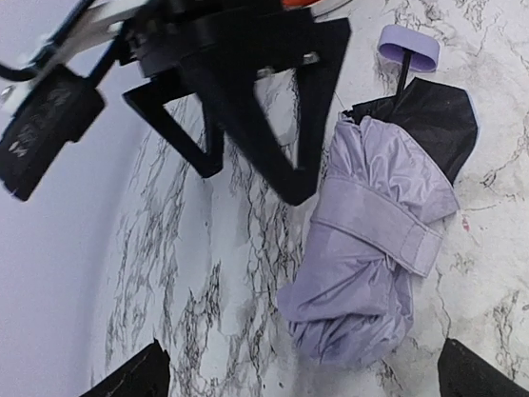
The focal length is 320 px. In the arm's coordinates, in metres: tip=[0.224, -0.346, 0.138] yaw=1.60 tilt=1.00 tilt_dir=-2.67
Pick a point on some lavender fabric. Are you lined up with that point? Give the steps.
Lavender fabric: at (345, 306)
Where the gripper would land if lowered straight down: (413, 344)
Gap right in the picture ≈ -0.013 m
Gap up in the picture ≈ 0.024 m
Picture right, in the arm's axes = (cos(yaw), sin(yaw)) = (cos(1.60), sin(1.60)) = (-0.029, 1.000)
Picture up, in the arm's axes = (-sin(yaw), cos(yaw)) = (-1.000, -0.029)
Move = gap right × picture right + gap up × picture up = -0.013 × (-0.029, 1.000) + 0.024 × (-1.000, -0.029) = (-0.024, -0.014) m
New position = tip + move = (0.224, -0.346) + (-0.024, -0.014) = (0.200, -0.360) m
Distance to move = √((-0.024)² + (-0.014)²) = 0.028 m
Lined up (within 0.02 m)? 0.028 ≥ 0.02, so no
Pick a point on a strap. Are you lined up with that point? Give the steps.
Strap: at (349, 208)
Where the gripper would land if lowered straight down: (413, 344)
Gap right in the picture ≈ -0.009 m
Gap up in the picture ≈ 0.078 m
Picture right, in the arm's axes = (cos(yaw), sin(yaw)) = (cos(1.60), sin(1.60)) = (-0.029, 1.000)
Picture up, in the arm's axes = (-sin(yaw), cos(yaw)) = (-1.000, -0.029)
Move = gap right × picture right + gap up × picture up = -0.009 × (-0.029, 1.000) + 0.078 × (-1.000, -0.029) = (-0.078, -0.011) m
New position = tip + move = (0.224, -0.346) + (-0.078, -0.011) = (0.146, -0.357) m
Distance to move = √((-0.078)² + (-0.011)²) = 0.079 m
Lined up (within 0.02 m)? 0.079 ≥ 0.02, so no
